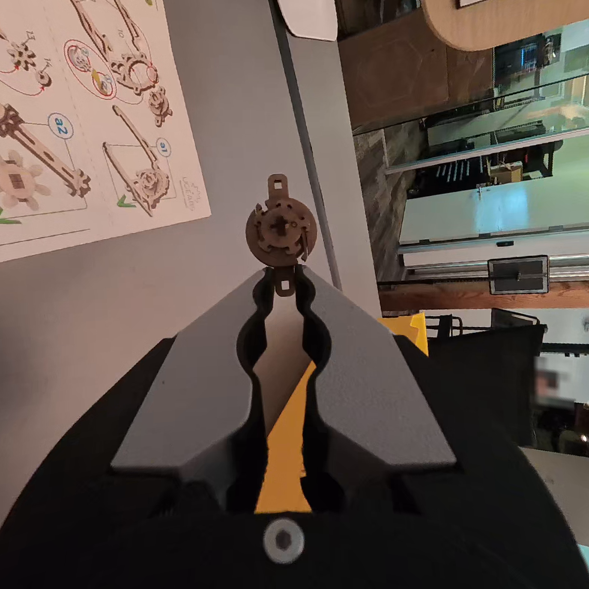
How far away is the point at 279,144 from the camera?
0.308m

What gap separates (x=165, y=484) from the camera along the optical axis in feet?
0.198

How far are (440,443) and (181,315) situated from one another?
0.165m

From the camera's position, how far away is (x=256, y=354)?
4.21 inches

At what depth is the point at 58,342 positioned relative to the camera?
0.463 ft

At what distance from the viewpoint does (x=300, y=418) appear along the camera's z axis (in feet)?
0.921

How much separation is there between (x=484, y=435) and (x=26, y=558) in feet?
0.268

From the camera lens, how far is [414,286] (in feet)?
9.889

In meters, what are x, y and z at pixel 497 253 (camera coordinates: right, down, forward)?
(2.214, -0.439, 3.807)

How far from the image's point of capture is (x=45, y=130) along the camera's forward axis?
139 millimetres

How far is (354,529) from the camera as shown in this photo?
5.1 centimetres

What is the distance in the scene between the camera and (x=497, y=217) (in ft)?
12.958

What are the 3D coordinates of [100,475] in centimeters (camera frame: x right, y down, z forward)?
(-3.5, 3.3, 6.1)

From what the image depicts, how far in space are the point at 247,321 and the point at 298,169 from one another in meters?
0.273

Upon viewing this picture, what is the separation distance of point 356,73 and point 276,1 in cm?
246.6

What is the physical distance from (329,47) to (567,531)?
493 mm

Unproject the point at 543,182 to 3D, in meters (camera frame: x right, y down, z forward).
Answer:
(2.887, -1.289, 4.084)
